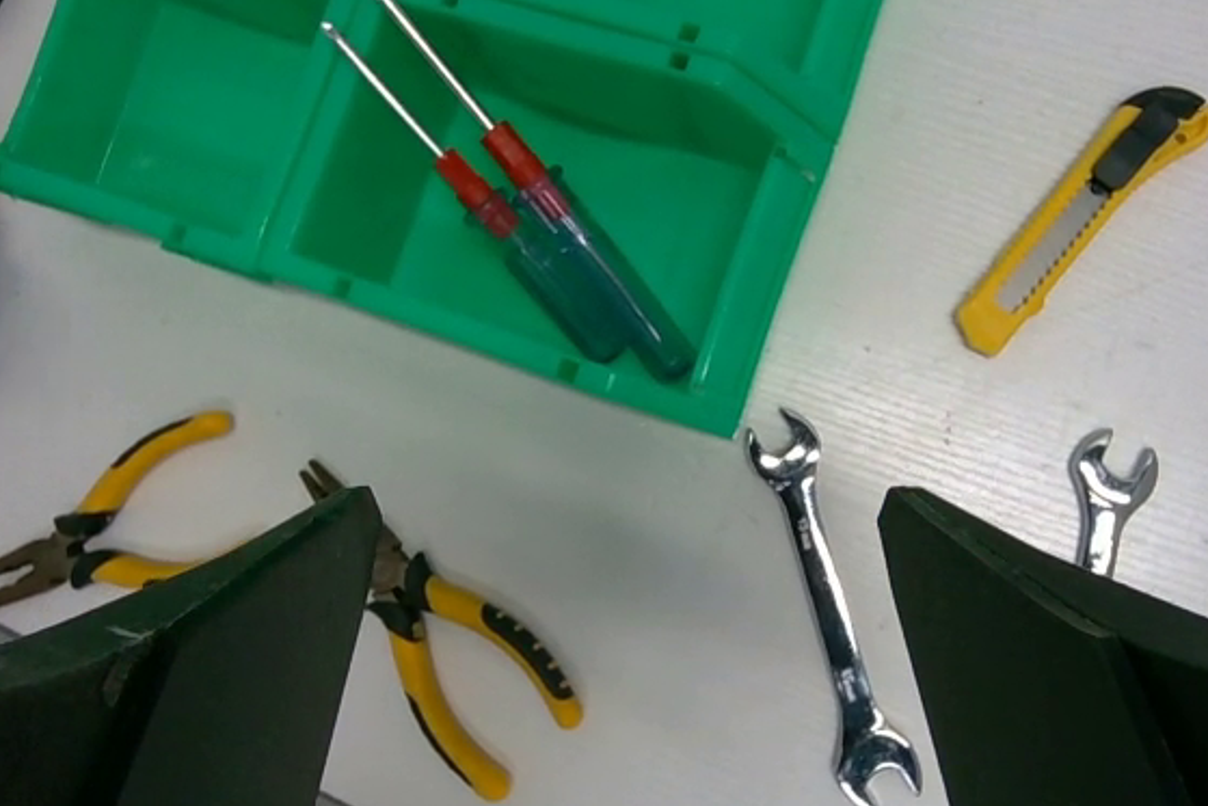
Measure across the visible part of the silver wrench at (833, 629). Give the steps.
Real size ≈ 12.6 cm
Endpoints: (779, 455), (878, 773)
Size in the image = √((878 − 779)² + (773 − 455)²) = 333 px
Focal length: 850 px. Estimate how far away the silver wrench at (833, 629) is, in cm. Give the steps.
Depth = focal length × real size ÷ size in the image = 850 × 12.6 ÷ 333 = 32.2 cm
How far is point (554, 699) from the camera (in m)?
0.33
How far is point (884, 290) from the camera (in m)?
0.34
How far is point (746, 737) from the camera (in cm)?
33.3
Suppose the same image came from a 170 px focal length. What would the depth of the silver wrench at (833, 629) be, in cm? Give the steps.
Depth = focal length × real size ÷ size in the image = 170 × 12.6 ÷ 333 = 6.4 cm
